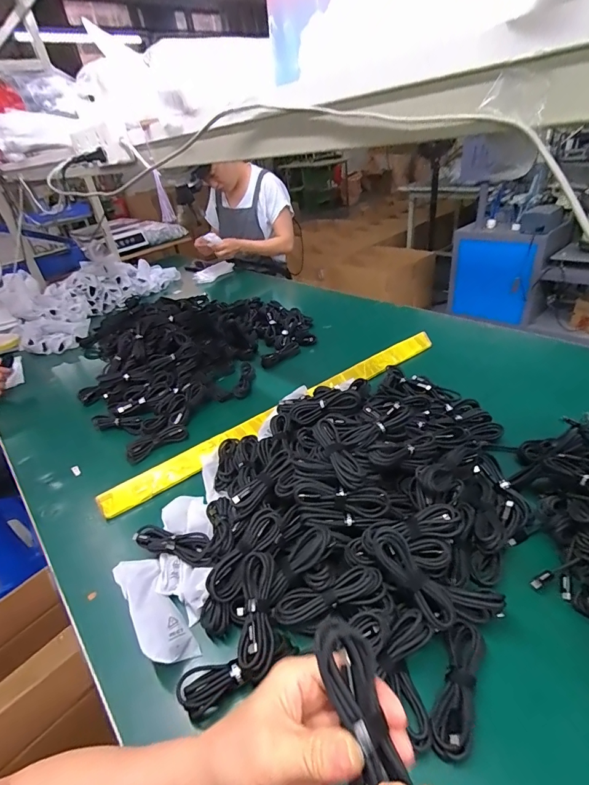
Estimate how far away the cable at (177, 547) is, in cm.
49.1
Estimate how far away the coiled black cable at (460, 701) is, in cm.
34.6
